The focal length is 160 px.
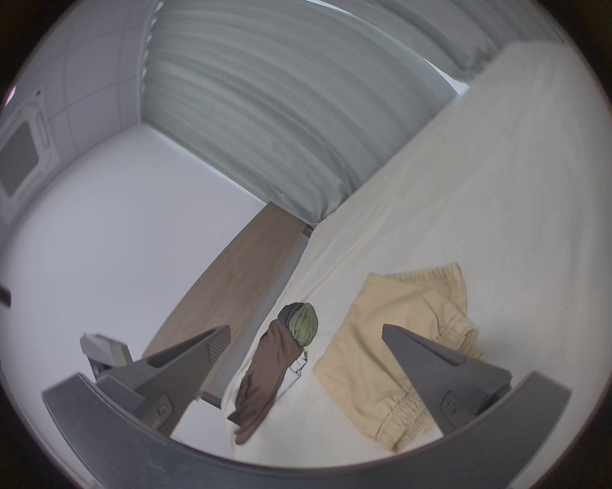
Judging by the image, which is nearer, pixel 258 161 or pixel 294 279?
pixel 294 279

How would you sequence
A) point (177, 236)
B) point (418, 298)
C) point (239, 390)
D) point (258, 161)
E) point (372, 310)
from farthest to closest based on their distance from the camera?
point (258, 161) > point (177, 236) > point (239, 390) > point (372, 310) > point (418, 298)

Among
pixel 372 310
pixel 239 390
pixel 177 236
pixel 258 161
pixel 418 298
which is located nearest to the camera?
pixel 418 298

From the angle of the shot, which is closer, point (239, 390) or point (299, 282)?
point (239, 390)

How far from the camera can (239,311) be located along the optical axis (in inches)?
36.02

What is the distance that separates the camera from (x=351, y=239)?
64.4 cm

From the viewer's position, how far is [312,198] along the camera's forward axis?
129.9cm

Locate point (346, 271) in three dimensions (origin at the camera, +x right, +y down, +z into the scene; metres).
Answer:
(0.132, 0.085, 0.522)

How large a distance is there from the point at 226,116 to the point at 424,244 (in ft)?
4.860

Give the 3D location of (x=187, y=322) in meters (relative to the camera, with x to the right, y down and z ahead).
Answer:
(-0.662, 0.436, 0.759)

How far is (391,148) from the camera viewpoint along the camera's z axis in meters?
0.833

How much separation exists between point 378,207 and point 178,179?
1.584m

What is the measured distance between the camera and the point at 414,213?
1.245ft

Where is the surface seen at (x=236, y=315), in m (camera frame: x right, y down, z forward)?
(-0.409, 0.415, 0.898)

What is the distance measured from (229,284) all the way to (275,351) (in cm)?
64.7

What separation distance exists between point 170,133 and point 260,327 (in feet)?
6.573

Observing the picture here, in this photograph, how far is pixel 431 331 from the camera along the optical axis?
0.587 feet

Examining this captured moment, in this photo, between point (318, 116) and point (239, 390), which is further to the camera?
point (318, 116)

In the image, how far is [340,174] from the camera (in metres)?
1.077

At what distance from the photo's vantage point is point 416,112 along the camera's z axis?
2.086 feet

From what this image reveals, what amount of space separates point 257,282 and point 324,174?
86.7 cm

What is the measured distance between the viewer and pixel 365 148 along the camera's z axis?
90.1 cm

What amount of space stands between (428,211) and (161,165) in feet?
6.464
